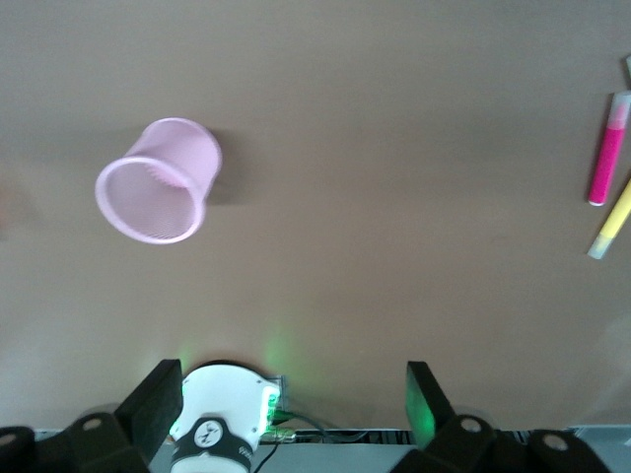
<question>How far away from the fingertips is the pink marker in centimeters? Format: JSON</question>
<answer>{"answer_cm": 42.5}</answer>
